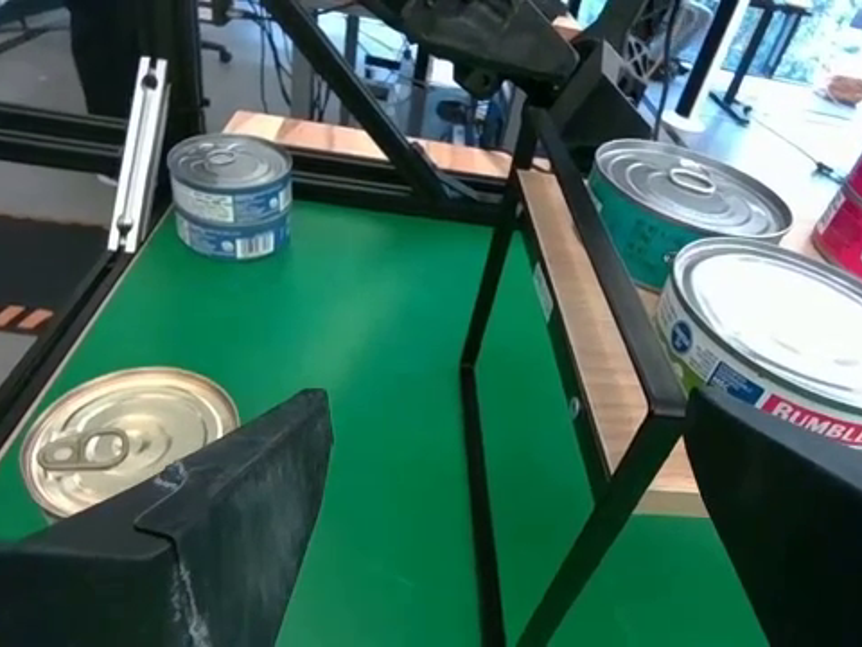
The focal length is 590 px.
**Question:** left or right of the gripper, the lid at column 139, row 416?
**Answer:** left

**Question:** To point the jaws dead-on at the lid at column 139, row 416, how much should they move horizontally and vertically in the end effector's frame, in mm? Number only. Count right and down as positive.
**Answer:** [-161, 81]

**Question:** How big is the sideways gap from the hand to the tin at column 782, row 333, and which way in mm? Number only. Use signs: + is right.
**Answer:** 83

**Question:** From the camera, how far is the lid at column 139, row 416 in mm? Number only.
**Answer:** 268

